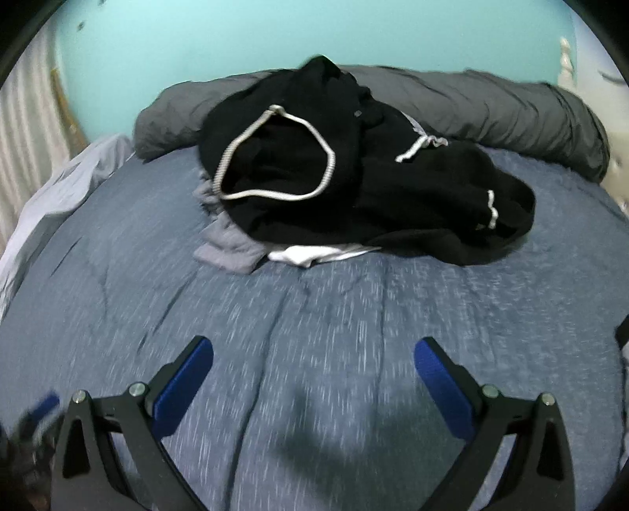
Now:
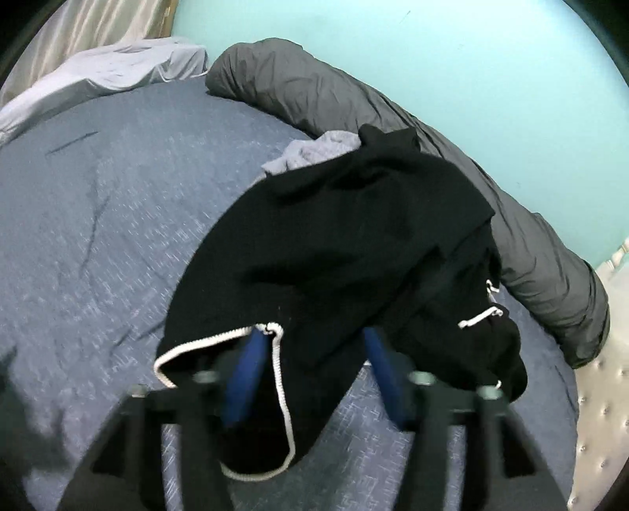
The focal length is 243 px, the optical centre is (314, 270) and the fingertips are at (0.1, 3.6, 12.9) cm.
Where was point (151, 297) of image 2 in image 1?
[155, 301]
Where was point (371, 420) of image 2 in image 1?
[372, 300]
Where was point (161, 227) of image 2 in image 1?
[148, 259]
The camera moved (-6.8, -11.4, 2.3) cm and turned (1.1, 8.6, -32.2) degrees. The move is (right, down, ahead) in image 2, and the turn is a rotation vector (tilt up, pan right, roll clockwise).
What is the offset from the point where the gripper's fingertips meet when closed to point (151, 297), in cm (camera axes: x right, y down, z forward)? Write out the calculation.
Match in image 1: (155, 301)
Lens distortion: too large to triangulate
Depth ≈ 21.8 cm
Right of the camera ≈ -17.6 cm
Down from the camera ≈ 3.0 cm
Offset = (right, down, depth) - fingertips = (-17.6, 3.0, 21.8) - (0.1, 3.6, 12.9) = (-17.7, -0.6, 8.9) cm
Would closing now pinch that exact spot? no
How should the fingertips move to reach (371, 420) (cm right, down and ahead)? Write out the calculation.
Match in image 1: (372, 300)
Lens distortion: too large to triangulate
Depth ≈ 23.2 cm
Right of the camera ≈ 6.5 cm
Down from the camera ≈ 17.1 cm
Offset = (right, down, depth) - fingertips = (6.5, 17.1, 23.2) - (0.1, 3.6, 12.9) = (6.4, 13.5, 10.3) cm
Would closing now pinch that exact spot? no
